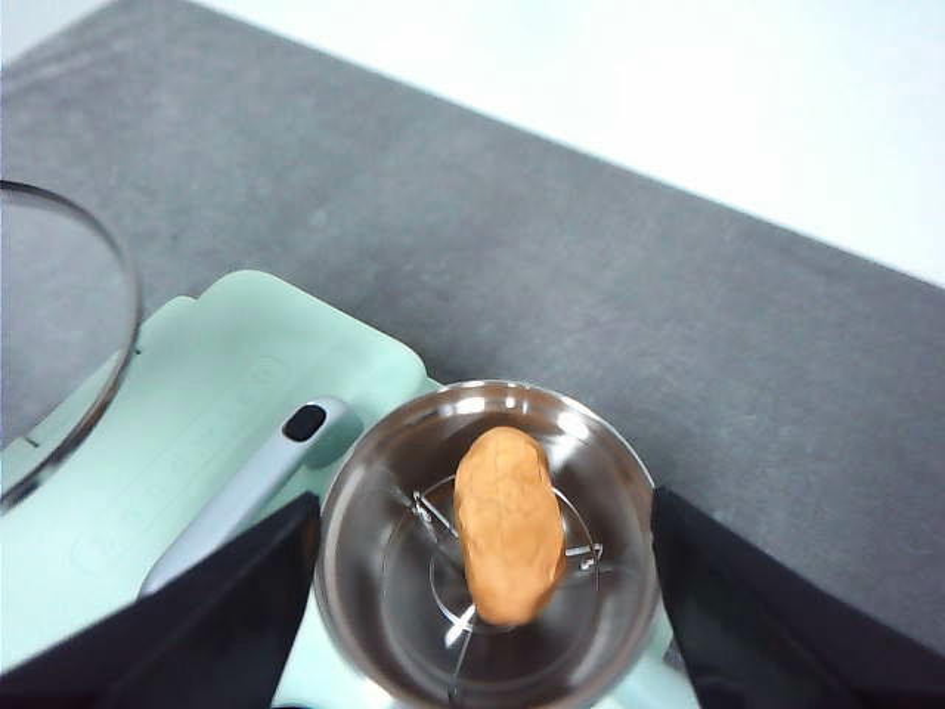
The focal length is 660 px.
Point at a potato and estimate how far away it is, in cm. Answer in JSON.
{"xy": [510, 523], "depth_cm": 29.5}
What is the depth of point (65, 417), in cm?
39.3
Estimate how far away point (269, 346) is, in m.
0.412
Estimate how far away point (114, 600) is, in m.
0.327
